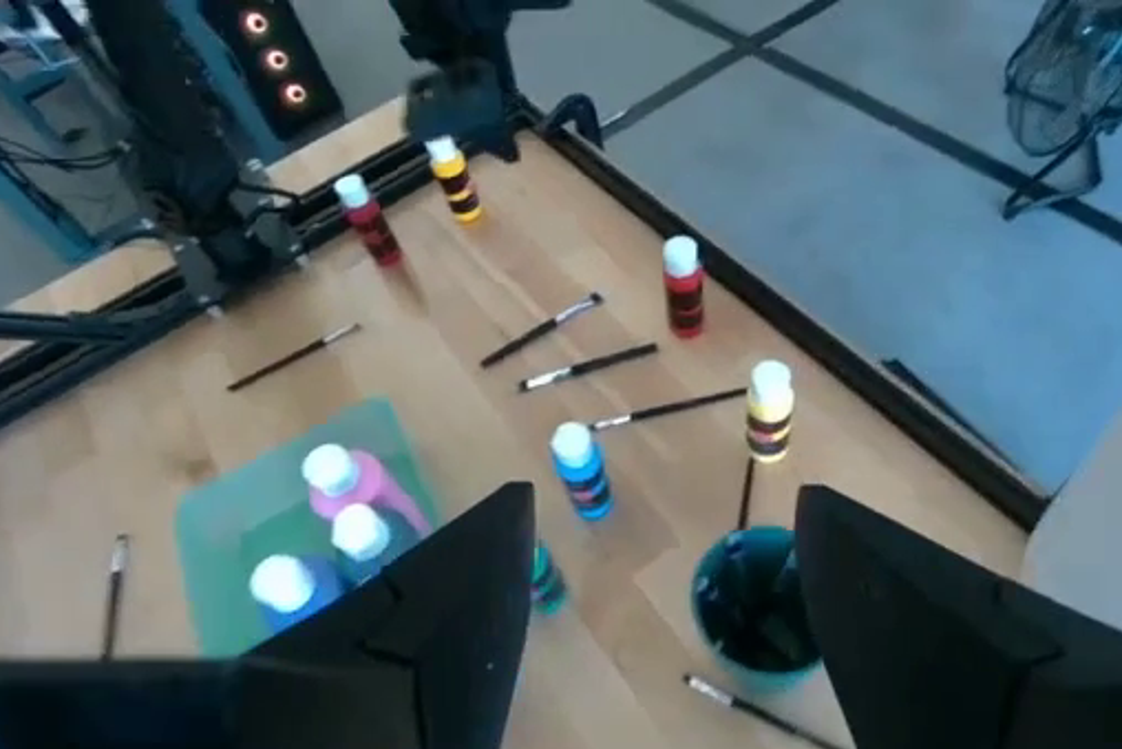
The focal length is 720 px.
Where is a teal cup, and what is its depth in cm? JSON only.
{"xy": [749, 608], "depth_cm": 43.3}
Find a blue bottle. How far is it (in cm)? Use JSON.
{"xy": [577, 456], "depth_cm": 49.7}
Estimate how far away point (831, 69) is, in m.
2.197
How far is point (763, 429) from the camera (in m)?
0.535
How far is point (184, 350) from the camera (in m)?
0.750
